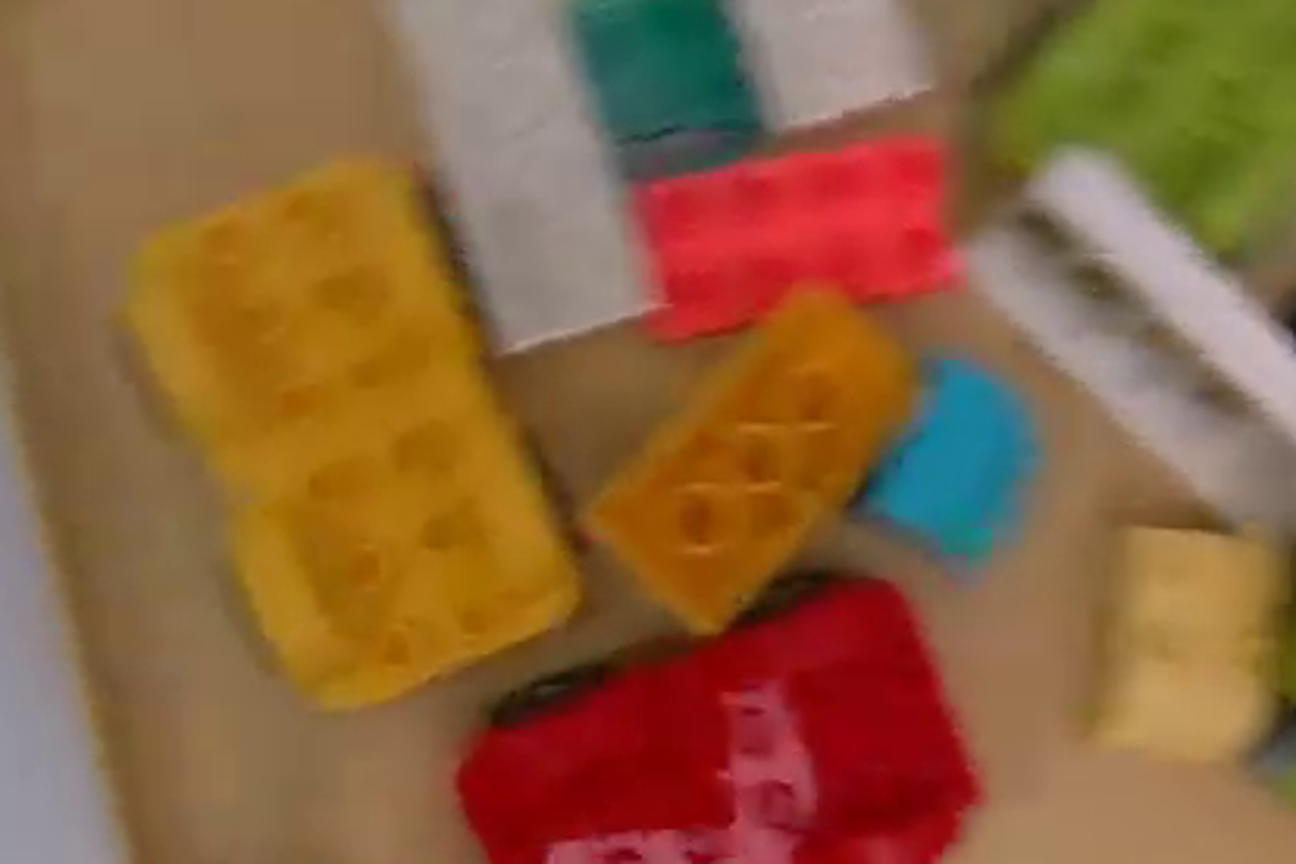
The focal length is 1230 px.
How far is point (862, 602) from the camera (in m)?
0.233
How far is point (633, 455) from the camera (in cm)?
25.2
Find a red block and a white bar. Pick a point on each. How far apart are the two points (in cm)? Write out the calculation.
Red block: at (853, 217), depth ≈ 24.3 cm
White bar: at (527, 164), depth ≈ 23.5 cm
Gap across the image ≈ 6.4 cm
Depth gap = 24.3 − 23.5 = 0.8 cm
Distance = √(gap across the image² + depth gap²) = √(6.4² + 0.8²) = 6.4 cm
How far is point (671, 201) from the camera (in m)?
0.238
